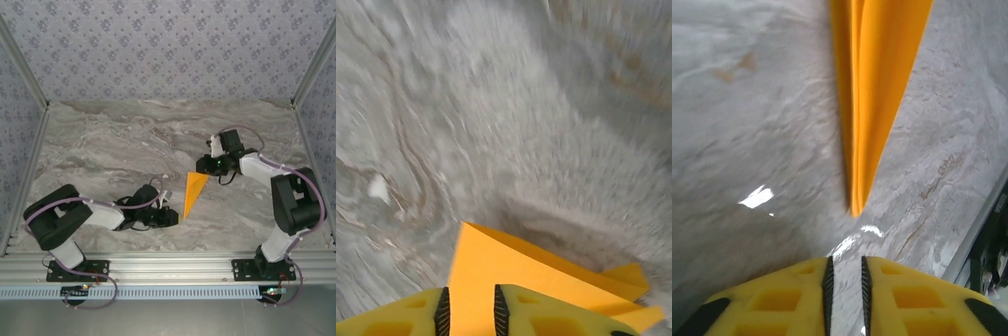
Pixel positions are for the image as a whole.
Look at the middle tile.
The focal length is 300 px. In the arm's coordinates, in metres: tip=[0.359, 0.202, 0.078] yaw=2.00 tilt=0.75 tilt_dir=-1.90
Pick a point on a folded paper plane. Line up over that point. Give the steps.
Folded paper plane: pixel (529, 263)
Spot straight below the gripper: (524, 273)
Gap right in the picture: about 0.003 m
Gap up in the picture: about 0.005 m
Picture right, in the arm's axes = (cos(yaw), sin(yaw)) = (cos(2.00), sin(2.00)) = (-0.416, 0.909)
Picture up, in the arm's axes = (-sin(yaw), cos(yaw)) = (-0.909, -0.416)
Move = gap right * picture right + gap up * picture up = 0.003 * (-0.416, 0.909) + 0.005 * (-0.909, -0.416) = (-0.006, 0.001) m
Target = tip + move = (0.359, 0.202) + (-0.006, 0.001) = (0.353, 0.203) m
Distance to move = sqrt((-0.006)^2 + 0.001^2) = 0.006 m
Lined up to begin with (within 0.02 m)? 0.006 < 0.02, so yes
